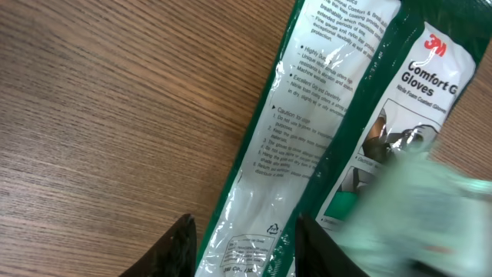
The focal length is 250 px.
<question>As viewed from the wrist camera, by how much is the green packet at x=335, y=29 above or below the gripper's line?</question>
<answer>up by 66mm</answer>
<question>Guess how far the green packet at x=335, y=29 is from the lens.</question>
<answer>131mm</answer>
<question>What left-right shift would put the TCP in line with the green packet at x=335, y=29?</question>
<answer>right by 48mm</answer>
